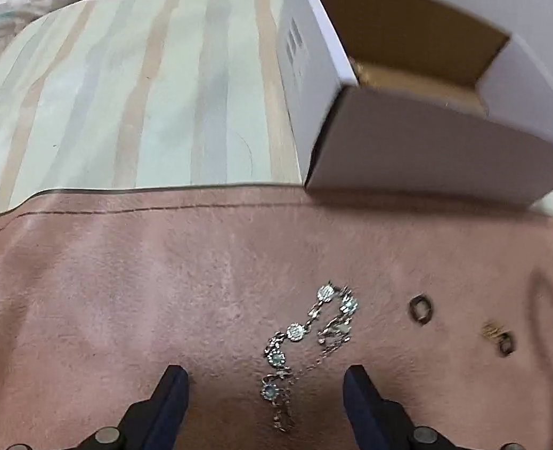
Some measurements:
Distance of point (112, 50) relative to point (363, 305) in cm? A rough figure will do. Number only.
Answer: 23
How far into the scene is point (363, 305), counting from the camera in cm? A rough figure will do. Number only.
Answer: 14
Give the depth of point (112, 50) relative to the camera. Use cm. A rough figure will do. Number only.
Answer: 19
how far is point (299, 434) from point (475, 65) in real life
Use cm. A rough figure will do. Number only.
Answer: 28
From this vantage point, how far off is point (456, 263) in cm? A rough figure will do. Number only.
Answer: 16
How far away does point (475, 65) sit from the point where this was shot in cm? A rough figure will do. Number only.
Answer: 21
